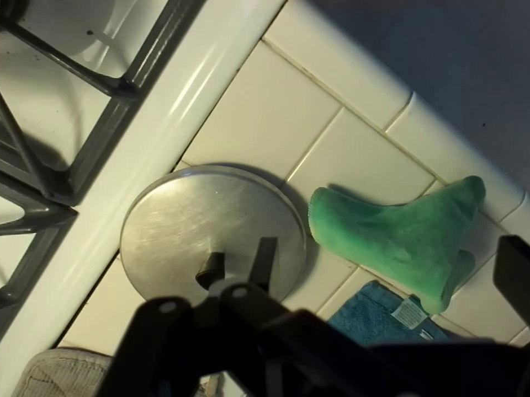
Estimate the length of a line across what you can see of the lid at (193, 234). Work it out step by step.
Physical size ≈ 15.1 cm
Opposite edges: (120, 239), (303, 229)
Apparent size = √((303 − 120)² + (239 − 229)²) = 183 px
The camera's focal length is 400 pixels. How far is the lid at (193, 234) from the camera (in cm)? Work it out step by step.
Depth = focal length × physical size / apparent size = 400 × 15.1 / 183 = 33.0 cm
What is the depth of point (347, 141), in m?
0.340
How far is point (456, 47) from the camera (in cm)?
132.9
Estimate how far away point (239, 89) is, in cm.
31.4
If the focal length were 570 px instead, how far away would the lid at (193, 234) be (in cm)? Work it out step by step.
Depth = focal length × physical size / apparent size = 570 × 15.1 / 183 = 47.0 cm
